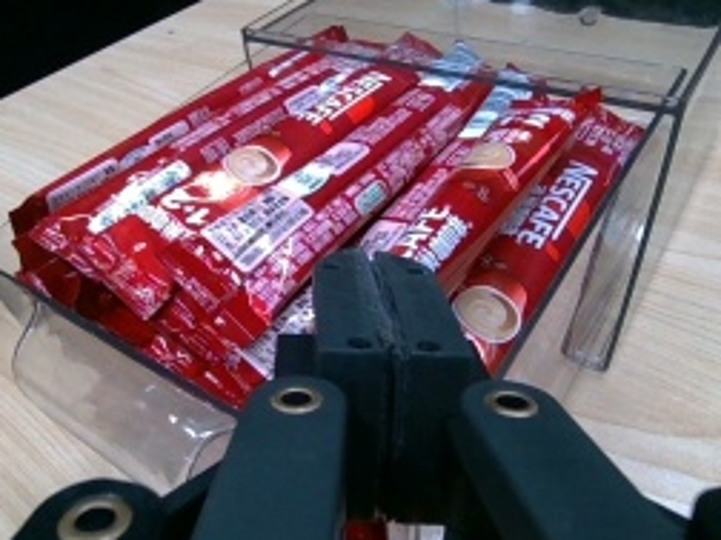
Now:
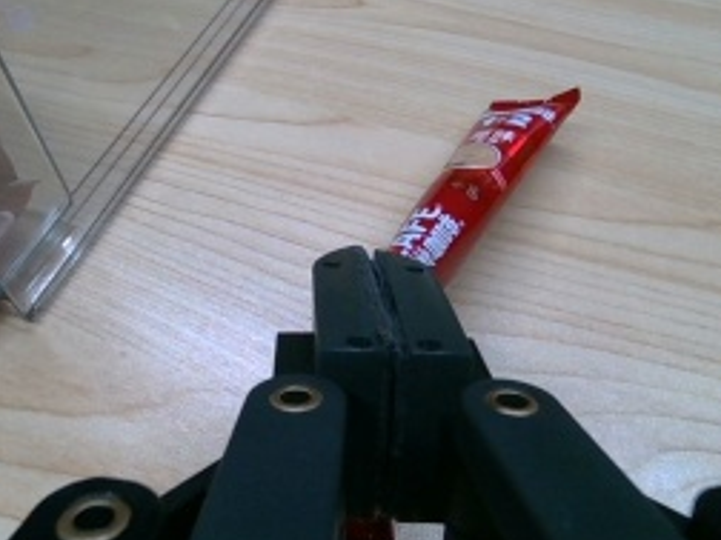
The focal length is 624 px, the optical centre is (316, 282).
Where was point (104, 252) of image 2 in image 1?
[635, 335]
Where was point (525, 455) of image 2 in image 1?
on the gripper
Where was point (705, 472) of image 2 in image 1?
out of view
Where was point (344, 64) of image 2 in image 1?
out of view
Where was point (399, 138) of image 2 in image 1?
out of view
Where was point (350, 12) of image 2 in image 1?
out of view
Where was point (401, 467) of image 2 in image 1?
on the gripper
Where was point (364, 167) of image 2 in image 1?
out of view
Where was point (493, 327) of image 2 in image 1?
out of view
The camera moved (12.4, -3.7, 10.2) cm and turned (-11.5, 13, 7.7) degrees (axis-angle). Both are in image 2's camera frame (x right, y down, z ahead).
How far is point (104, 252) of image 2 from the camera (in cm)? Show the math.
Same point in image 1: (635, 335)
Lens distortion: small
Without the rotation = (635, 335) rotated by (11.5, -13, -7.7) degrees = (470, 179)
Disparity in x = 470 - 104 = 366 px
Pixels from centre = 470 - 316 = 154 px
Depth = (focal length * move right - pixels from centre * move ahead) / disparity = (624 * 12.4 - 154 * 10.2) / 366 = (7737.6 - 1570.8) / 366 = 6166.8 / 366 = 16.8 cm
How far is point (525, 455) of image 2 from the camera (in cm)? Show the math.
Same point in image 1: it moves with the camera, so can't triangulate
Depth ≈ 6.3 cm
